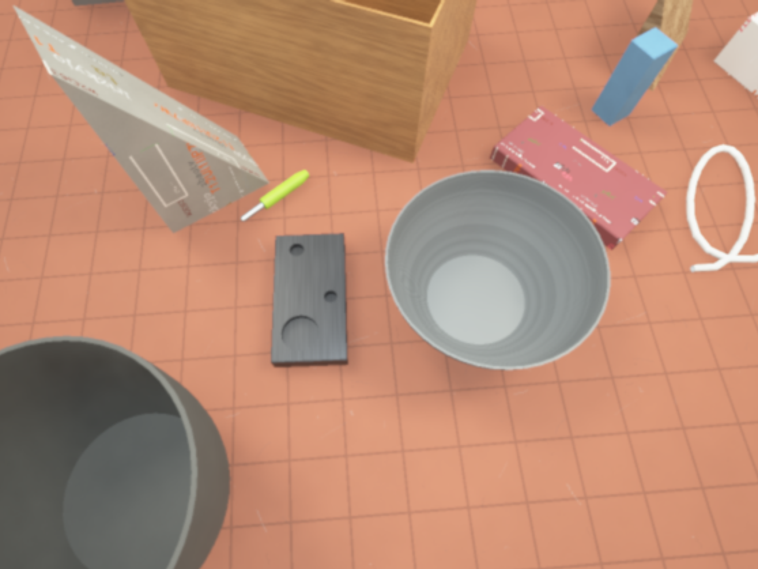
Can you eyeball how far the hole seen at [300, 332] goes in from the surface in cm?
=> 0.4
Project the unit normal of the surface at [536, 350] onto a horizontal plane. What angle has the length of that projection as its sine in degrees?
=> 61
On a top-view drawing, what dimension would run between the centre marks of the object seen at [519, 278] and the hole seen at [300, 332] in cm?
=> 10.9
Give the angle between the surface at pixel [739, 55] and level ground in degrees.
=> 90
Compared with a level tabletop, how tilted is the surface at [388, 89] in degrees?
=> 90
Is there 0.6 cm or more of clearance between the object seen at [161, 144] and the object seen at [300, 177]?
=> yes
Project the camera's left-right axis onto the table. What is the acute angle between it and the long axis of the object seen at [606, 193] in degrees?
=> 45
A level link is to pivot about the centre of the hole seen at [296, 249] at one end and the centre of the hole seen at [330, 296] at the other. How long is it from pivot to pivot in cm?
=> 3.9
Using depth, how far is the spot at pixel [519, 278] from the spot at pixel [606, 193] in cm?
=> 8.3
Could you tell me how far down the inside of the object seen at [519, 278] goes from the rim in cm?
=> 4.7
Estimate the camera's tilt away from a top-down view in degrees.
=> 25
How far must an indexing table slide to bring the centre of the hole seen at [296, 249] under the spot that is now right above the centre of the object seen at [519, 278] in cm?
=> 11.5
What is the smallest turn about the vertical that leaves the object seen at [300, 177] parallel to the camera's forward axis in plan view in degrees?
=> 45
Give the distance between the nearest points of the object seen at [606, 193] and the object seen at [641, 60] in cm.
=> 3.2
